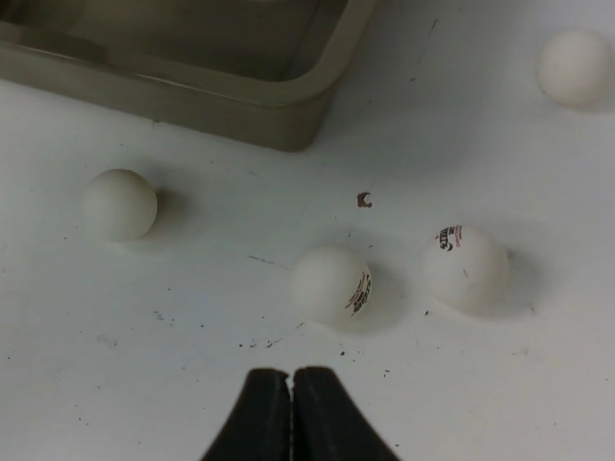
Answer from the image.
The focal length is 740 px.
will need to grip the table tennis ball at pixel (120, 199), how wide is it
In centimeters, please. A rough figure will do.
4cm.
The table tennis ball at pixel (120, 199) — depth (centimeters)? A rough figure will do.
38cm.
